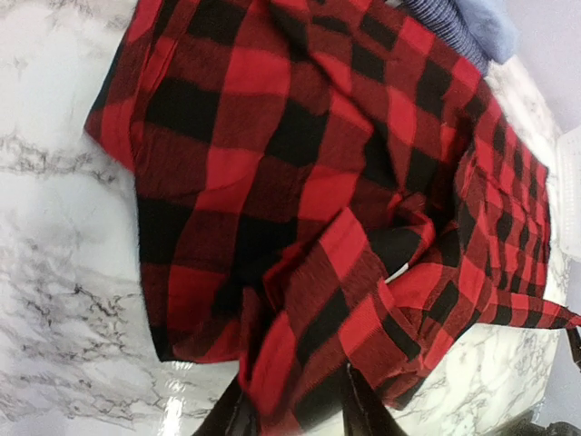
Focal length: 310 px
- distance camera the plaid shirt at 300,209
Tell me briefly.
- Looks like 200 millimetres.
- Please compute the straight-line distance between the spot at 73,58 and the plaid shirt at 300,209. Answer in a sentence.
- It comes to 182 millimetres.
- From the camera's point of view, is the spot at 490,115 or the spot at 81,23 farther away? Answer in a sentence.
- The spot at 490,115 is farther.
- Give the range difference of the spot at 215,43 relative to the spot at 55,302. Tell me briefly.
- About 30 millimetres.
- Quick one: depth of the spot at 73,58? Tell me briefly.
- 138 millimetres from the camera.
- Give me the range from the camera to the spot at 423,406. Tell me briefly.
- Somewhere near 271 millimetres.
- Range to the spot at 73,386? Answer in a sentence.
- Its depth is about 135 millimetres.
